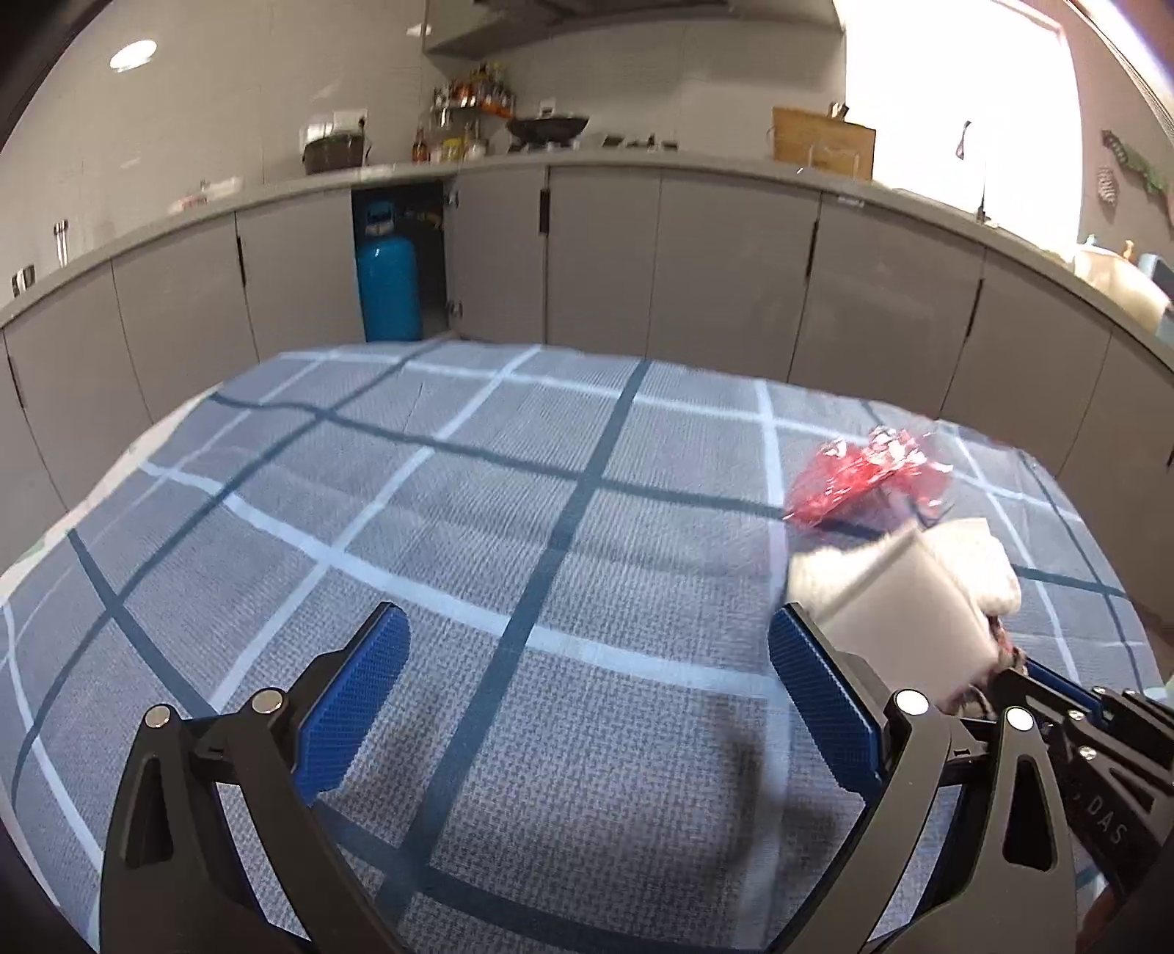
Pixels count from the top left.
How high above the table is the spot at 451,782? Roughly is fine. 0 cm
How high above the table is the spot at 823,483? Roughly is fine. 3 cm
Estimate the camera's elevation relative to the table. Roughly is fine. 15 cm
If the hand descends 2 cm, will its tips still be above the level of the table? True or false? true
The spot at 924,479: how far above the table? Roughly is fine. 2 cm
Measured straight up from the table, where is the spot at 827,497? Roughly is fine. 2 cm
